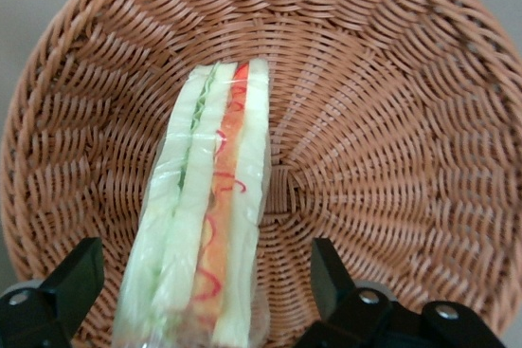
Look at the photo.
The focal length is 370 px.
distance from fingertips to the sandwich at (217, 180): 31 millimeters
